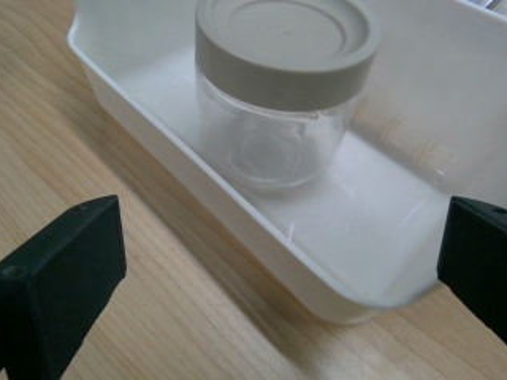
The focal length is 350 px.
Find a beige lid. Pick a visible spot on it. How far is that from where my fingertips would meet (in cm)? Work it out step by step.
Where the fingertips would meet: at (277, 209), depth ≈ 11.2 cm
Beige lid: at (274, 54), depth ≈ 13.8 cm
Ahead = object depth - fingertip depth = 13.8 - 11.2 = 2.6 cm
Right of the fingertips ≈ 0.1 cm
Down from the fingertips ≈ -6.1 cm
Straight-line distance = sqrt(ahead^2 + right^2 + down^2) = sqrt(2.6^2 + 0.1^2 + (-6.1)^2) = 6.6 cm
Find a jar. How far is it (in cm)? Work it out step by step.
Location: (284, 127)
Edge pixels: (198, 95), (358, 95)
Span in the image = 358 - 198 = 160 px
Physical span ≈ 7.1 cm
Distance = focal length * physical span / span in the image = 350 * 7.1 / 160 = 15.5 cm
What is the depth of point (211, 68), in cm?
13.7
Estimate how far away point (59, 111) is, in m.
0.230
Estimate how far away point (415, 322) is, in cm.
16.4
